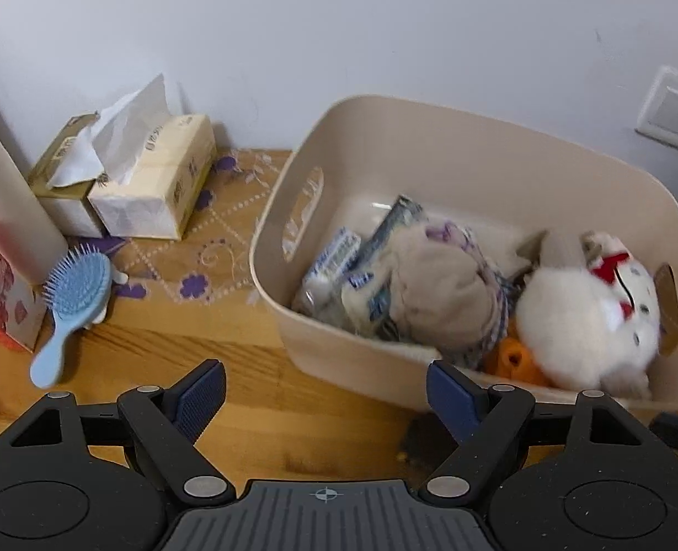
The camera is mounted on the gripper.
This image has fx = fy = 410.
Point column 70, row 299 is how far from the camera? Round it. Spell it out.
Thirty centimetres.

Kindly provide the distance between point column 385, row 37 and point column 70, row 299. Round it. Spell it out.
Thirty-six centimetres.

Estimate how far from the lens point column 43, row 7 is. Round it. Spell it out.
Twenty-seven centimetres.

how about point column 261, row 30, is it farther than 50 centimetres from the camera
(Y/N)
N.

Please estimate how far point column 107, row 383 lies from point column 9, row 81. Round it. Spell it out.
Forty centimetres.

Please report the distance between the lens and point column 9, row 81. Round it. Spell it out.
Thirty-four centimetres.

